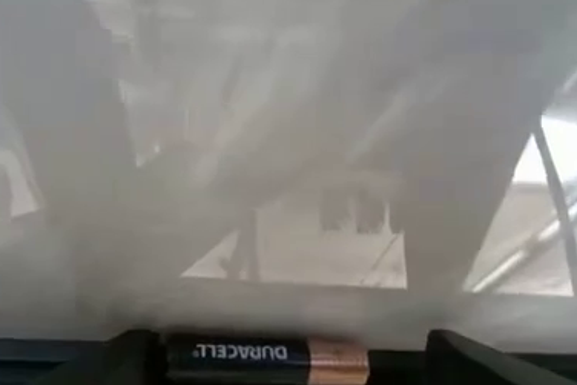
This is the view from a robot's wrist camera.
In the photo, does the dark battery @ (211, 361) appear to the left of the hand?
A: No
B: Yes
B
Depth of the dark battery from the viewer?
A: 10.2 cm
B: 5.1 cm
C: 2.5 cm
A
